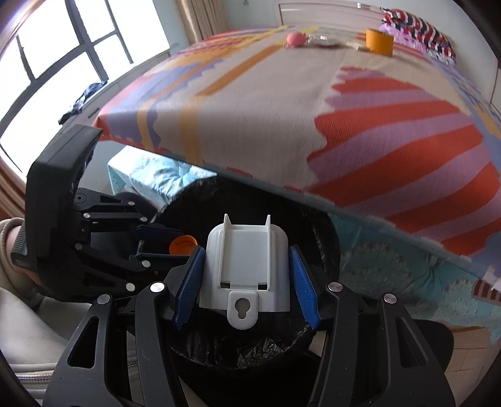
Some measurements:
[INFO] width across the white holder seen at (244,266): 5 cm.
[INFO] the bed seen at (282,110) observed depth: 12 cm.
